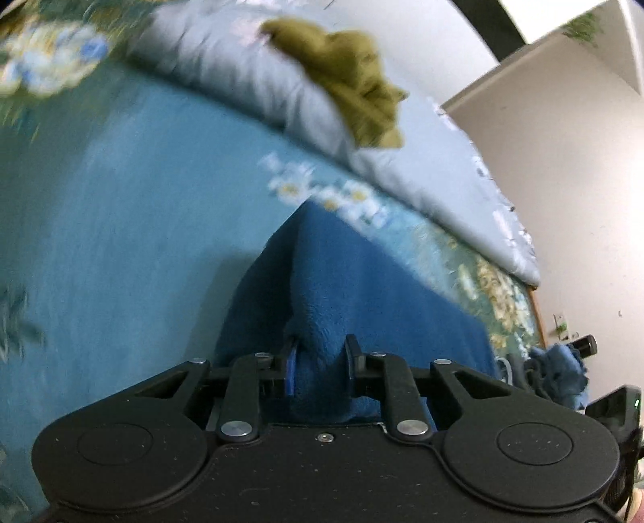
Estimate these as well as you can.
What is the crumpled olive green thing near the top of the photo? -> It is a crumpled piece of olive green fabric, possibly a garment.
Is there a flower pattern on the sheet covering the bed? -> Yes, there is.
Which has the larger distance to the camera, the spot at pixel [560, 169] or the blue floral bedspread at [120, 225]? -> The spot at pixel [560, 169] is more distant.
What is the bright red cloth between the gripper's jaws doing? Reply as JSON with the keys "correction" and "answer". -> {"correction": "The cloth between the jaws is dark blue, not bright red.", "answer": "It is bunched up at the jaws and lying across the bed."}
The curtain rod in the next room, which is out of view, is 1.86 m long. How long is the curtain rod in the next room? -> The curtain rod in the next room is 1.86 m long.
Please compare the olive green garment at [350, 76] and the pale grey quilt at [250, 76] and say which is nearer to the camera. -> The pale grey quilt is nearer the lens.
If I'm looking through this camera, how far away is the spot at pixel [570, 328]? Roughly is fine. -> Somewhere near 1624 mm.
